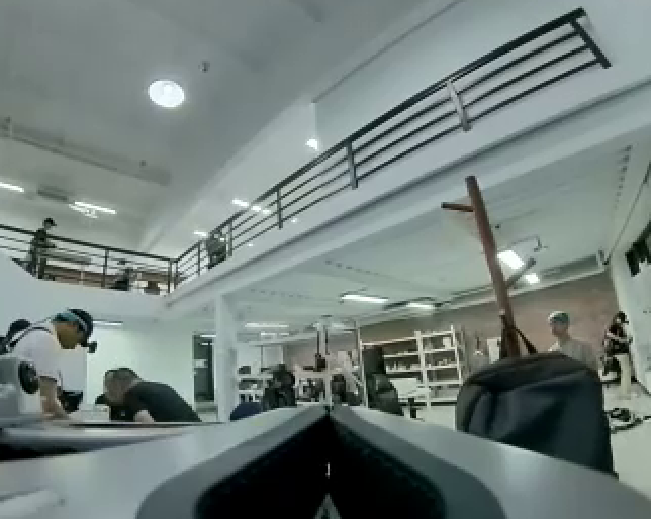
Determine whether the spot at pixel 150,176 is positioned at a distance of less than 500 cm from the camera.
no
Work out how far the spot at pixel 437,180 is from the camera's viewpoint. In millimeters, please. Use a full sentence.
Relative to the camera, the spot at pixel 437,180 sits at a depth of 2391 mm.
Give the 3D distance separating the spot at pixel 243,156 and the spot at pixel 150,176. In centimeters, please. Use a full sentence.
The distance separating the spot at pixel 243,156 and the spot at pixel 150,176 is roughly 340 cm.
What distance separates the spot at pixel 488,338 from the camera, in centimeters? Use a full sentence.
The depth of the spot at pixel 488,338 is 623 cm.
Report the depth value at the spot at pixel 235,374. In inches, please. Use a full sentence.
The spot at pixel 235,374 has a depth from the camera of 173 in.
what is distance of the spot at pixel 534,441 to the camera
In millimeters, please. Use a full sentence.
Looking through the camera, the spot at pixel 534,441 is about 430 mm away.
